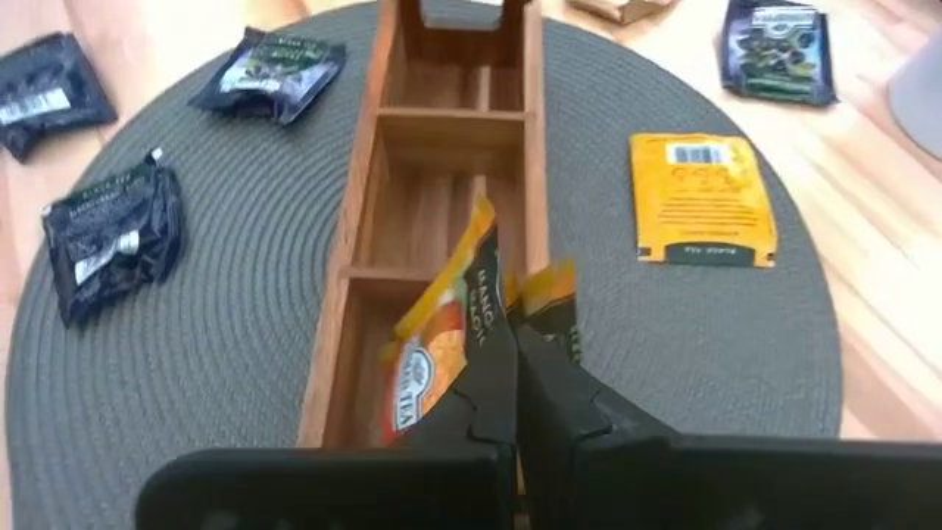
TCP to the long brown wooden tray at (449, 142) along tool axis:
12.7 cm
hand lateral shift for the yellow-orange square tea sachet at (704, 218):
right by 10.5 cm
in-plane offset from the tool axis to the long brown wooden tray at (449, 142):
left by 1.9 cm, up by 3.3 cm
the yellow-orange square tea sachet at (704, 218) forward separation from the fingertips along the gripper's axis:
13.0 cm
